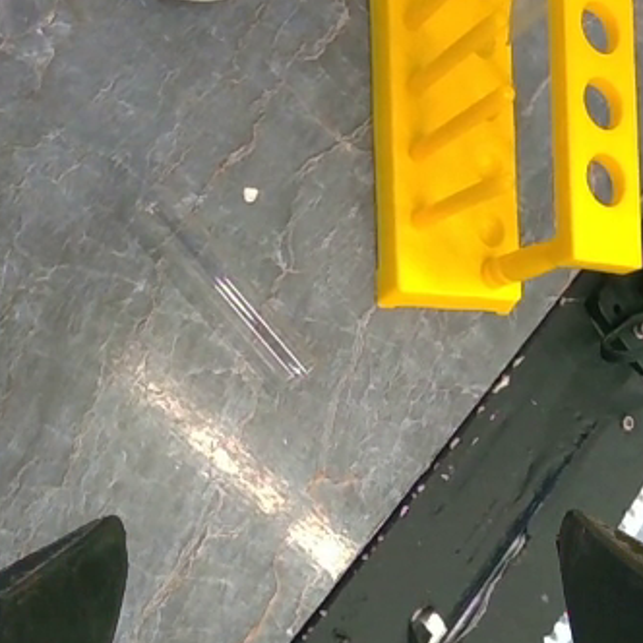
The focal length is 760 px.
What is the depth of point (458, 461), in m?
0.38
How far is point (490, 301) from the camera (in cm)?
37.7
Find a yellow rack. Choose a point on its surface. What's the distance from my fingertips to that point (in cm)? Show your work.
Where the fingertips would meet: pixel (341, 533), depth ≈ 14.9 cm
Yellow rack: pixel (444, 95), depth ≈ 36.5 cm
Forward = object depth - fingertip depth = 36.5 - 14.9 = 21.6 cm
Right of the fingertips ≈ 4.7 cm
Down from the fingertips ≈ -18.4 cm
Straight-line distance = √(forward² + right² + down²) = √(21.6² + 4.7² + (-18.4)²) = 28.8 cm
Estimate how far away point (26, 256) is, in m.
0.29
